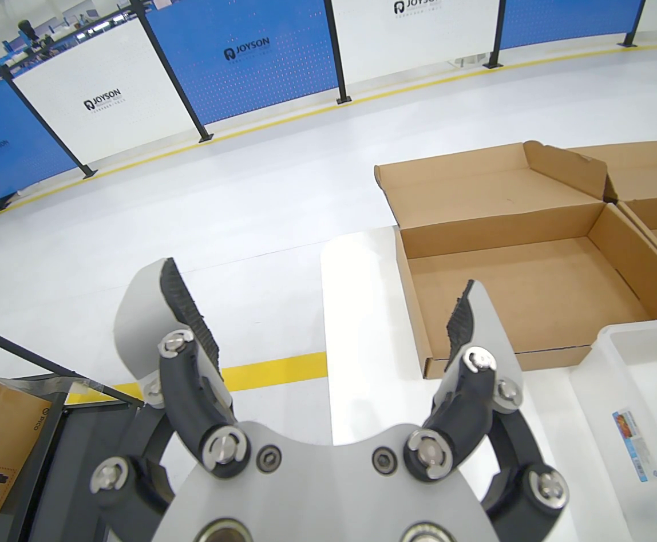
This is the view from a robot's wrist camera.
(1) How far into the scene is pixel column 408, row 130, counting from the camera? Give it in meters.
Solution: Pixel column 408, row 130 lies at roughly 1.930 m from the camera.
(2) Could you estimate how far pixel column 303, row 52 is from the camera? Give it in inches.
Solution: The camera sees pixel column 303, row 52 at a depth of 85.7 in.
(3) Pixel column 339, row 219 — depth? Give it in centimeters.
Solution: The depth of pixel column 339, row 219 is 150.8 cm.
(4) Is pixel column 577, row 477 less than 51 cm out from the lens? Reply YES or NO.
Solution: YES
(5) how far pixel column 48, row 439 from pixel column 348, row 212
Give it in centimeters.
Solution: Pixel column 48, row 439 and pixel column 348, row 212 sit about 145.1 cm from each other.
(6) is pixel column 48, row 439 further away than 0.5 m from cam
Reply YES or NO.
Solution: YES
